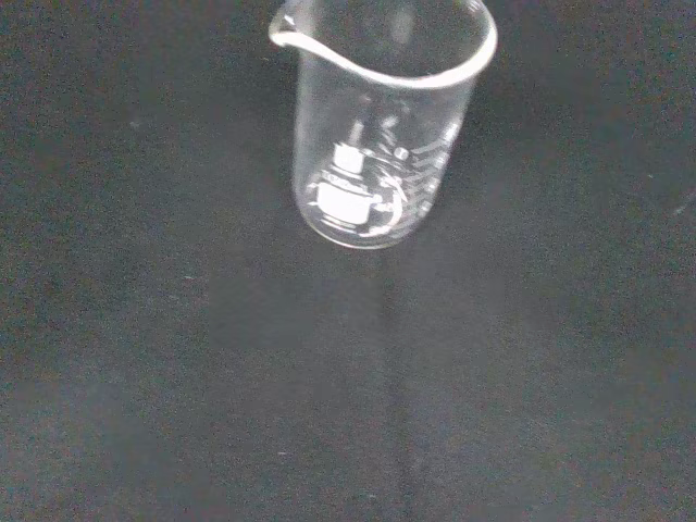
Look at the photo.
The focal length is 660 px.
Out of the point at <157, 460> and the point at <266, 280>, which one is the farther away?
point at <266, 280>
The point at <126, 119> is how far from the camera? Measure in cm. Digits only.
25.4
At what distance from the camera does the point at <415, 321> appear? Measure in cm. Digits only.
22.0
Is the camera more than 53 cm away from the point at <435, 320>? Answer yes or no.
No.
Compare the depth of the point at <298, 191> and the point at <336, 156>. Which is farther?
point at <298, 191>
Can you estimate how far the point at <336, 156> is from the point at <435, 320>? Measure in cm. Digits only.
6.5
